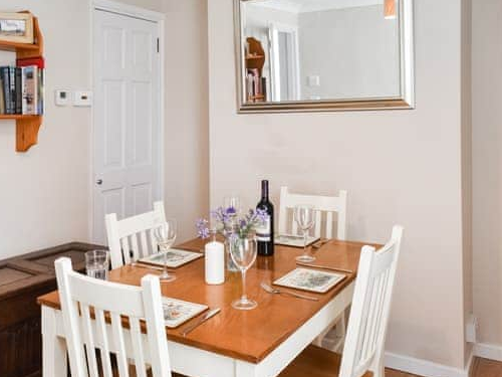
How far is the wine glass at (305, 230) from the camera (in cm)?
231.4
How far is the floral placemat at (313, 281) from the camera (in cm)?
190.1
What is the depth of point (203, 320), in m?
1.532
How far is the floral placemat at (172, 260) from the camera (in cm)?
220.9
